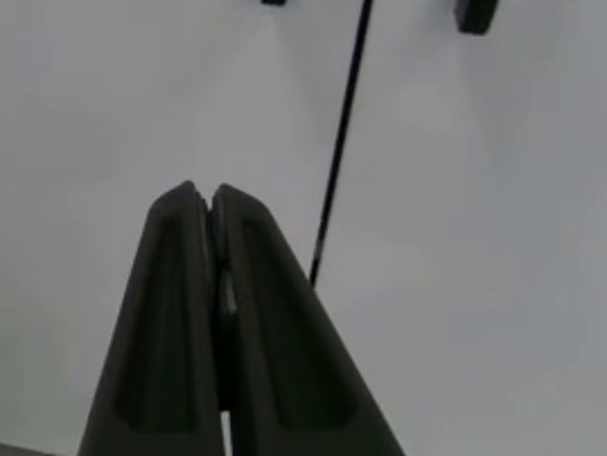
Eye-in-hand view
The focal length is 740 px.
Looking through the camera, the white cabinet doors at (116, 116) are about fifteen inches away.
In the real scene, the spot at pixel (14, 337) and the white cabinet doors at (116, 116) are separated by nine inches, point to point.
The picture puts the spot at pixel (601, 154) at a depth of fourteen inches.
